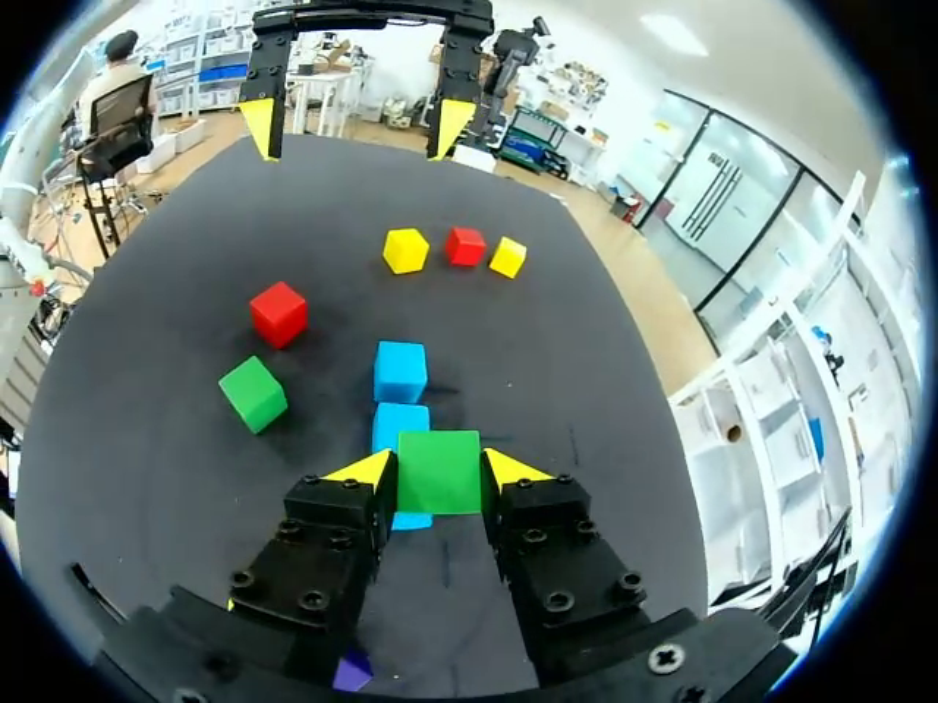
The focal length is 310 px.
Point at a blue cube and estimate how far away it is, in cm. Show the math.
Pixel: (402, 359)
Opposite edges: (374, 372), (427, 372)
Size in the image = 427 - 374 = 53 px
Physical size ~ 3.3 cm
Distance = focal length * physical size / size in the image = 310 * 3.3 / 53 = 19.3 cm
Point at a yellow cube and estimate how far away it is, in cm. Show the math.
Pixel: (405, 245)
Opposite edges: (384, 251), (428, 251)
Size in the image = 428 - 384 = 44 px
Physical size ~ 4.2 cm
Distance = focal length * physical size / size in the image = 310 * 4.2 / 44 = 29.6 cm
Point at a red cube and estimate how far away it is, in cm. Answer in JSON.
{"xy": [279, 311], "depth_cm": 18.5}
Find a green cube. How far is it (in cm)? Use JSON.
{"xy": [437, 462], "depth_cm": 10.0}
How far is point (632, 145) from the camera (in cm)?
331.0
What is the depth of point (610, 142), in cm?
336.4
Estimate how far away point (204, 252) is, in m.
0.224
